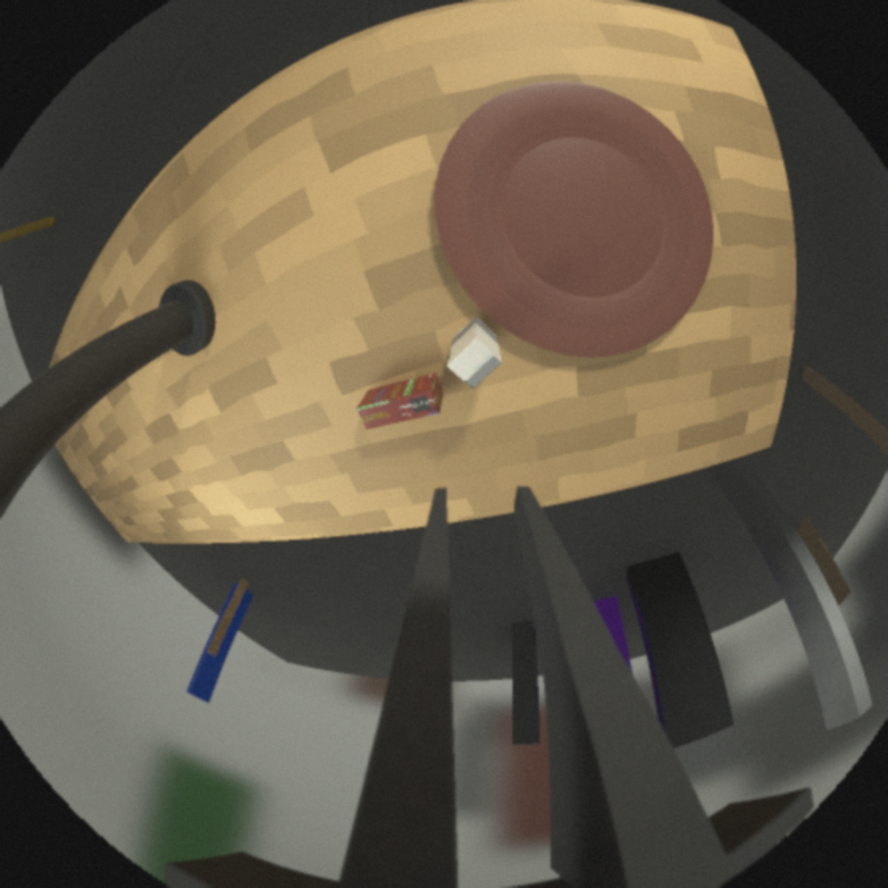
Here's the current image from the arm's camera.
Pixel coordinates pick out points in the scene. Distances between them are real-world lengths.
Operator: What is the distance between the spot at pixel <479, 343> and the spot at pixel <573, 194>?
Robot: 0.157 m
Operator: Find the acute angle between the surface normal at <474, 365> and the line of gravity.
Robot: 0 degrees
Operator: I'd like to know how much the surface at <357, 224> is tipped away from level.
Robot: 0 degrees
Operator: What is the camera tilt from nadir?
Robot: 35 degrees
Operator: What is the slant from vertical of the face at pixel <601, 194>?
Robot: 90 degrees
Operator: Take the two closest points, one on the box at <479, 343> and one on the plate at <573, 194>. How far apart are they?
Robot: 0.009 m
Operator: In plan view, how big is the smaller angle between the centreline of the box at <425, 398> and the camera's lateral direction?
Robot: 16 degrees
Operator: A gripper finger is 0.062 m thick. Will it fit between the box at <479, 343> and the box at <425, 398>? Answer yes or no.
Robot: No
